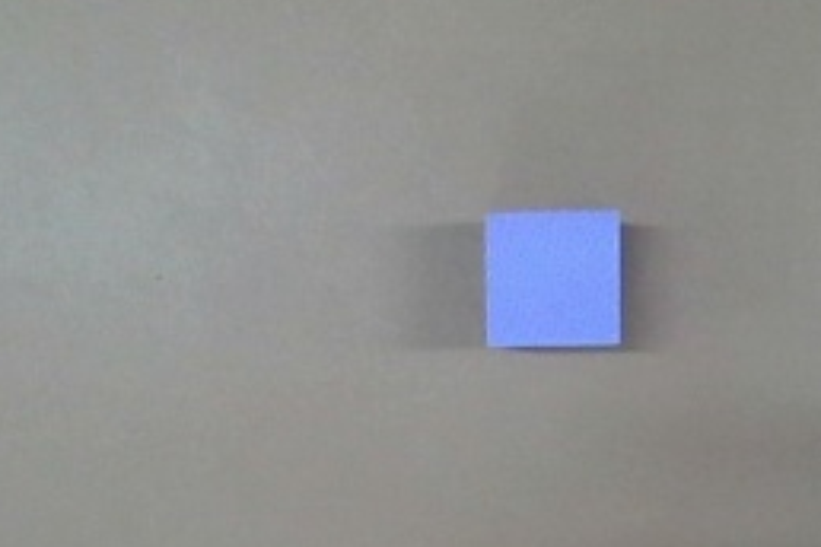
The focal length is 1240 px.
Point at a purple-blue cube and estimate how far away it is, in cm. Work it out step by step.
Location: (555, 262)
Edge pixels: (553, 211), (553, 348)
Apparent size = 348 - 211 = 137 px
True size: about 6.1 cm
Distance = focal length * true size / apparent size = 1240 * 6.1 / 137 = 55.2 cm
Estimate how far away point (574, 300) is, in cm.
55.6
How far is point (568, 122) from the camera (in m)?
0.61
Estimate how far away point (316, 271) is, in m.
0.61
